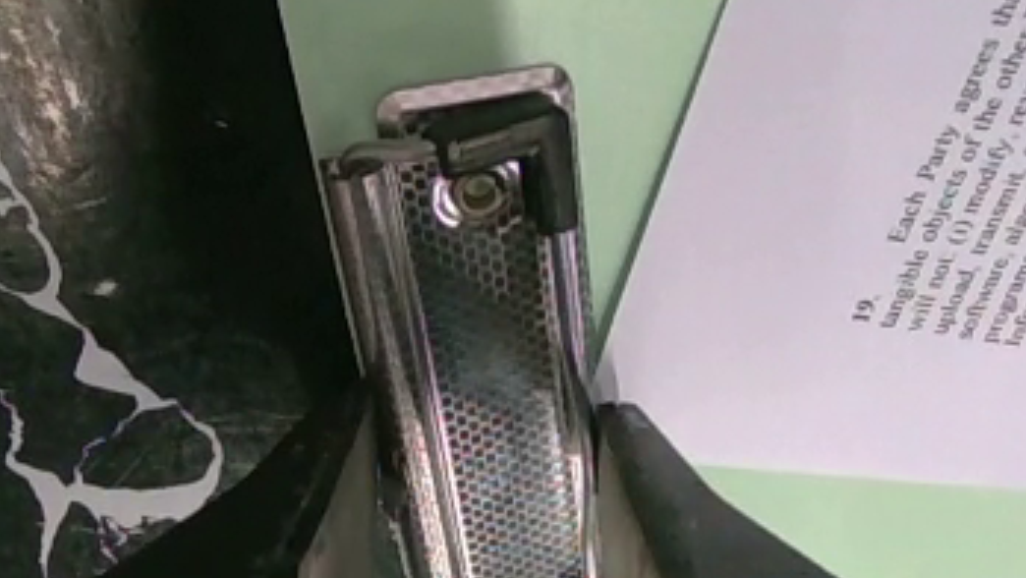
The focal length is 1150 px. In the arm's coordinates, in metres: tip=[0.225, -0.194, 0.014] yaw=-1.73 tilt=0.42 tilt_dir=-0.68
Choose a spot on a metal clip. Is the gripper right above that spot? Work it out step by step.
Metal clip: at (458, 231)
Spot straight below the gripper: (496, 428)
Error right in the image ~ -0.006 m
Error up in the image ~ 0.030 m
Image right, in the arm's axes = (cos(yaw), sin(yaw)) = (cos(-1.73), sin(-1.73)) = (-0.159, -0.987)
Image up, in the arm's axes = (-sin(yaw), cos(yaw)) = (0.987, -0.159)
Move = error right * image right + error up * image up = -0.006 * (-0.159, -0.987) + 0.030 * (0.987, -0.159) = (0.031, 0.001) m
New position = tip + move = (0.225, -0.194) + (0.031, 0.001) = (0.256, -0.193) m
Length of the move = sqrt(0.031**2 + 0.001**2) = 0.031 m
Lined up (within 0.02 m)? 0.031 >= 0.02, so no
